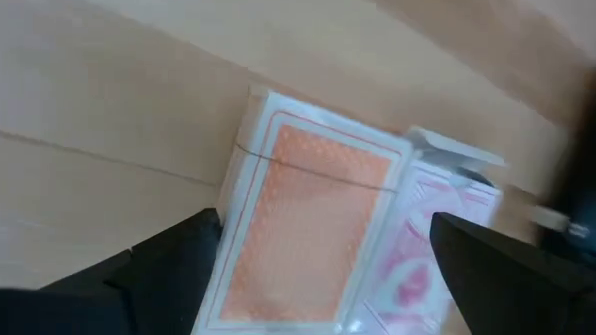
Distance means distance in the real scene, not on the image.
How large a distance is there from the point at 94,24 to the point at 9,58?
24 millimetres

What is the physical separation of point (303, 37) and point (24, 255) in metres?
0.119

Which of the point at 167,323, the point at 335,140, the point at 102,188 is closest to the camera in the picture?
the point at 167,323

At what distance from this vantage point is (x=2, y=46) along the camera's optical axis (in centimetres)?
8.8

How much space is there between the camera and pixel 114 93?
0.101 metres

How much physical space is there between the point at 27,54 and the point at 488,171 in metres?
0.209

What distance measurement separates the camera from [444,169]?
0.159 metres

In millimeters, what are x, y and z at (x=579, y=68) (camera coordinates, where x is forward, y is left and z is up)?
(194, -168, 59)

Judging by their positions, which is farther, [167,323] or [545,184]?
[545,184]

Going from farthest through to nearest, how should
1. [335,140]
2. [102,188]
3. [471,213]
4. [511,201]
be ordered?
[511,201] → [471,213] → [335,140] → [102,188]

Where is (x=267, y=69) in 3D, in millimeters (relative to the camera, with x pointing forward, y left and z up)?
(119, 11, 36)

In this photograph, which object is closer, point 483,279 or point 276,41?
point 483,279

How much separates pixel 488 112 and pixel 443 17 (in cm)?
5.9

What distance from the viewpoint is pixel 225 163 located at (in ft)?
0.399

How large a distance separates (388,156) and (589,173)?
0.520ft

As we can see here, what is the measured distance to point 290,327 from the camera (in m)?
0.139

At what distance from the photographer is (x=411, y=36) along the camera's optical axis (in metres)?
0.140

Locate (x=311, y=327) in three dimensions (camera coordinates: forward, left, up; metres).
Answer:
(0.145, -0.006, -0.072)

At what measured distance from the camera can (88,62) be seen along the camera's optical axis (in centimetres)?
9.6

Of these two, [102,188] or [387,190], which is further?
[387,190]

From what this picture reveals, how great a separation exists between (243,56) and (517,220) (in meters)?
0.202

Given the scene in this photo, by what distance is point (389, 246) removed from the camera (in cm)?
15.6

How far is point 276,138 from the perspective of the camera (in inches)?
4.61
